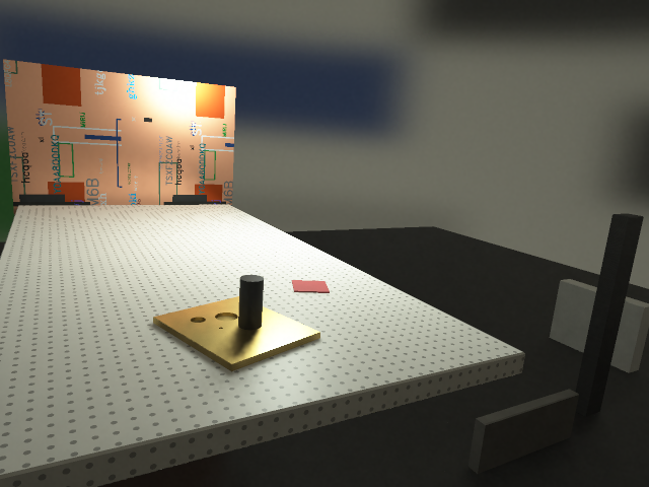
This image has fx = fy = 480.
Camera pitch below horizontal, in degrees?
13 degrees
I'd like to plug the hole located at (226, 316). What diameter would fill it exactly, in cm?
2.9 centimetres
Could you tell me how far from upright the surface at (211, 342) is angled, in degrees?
90 degrees
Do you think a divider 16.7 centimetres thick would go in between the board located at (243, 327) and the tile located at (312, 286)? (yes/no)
no
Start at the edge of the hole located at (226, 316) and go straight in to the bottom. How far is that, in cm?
0.5 centimetres
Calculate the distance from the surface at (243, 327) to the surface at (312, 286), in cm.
21.8 centimetres
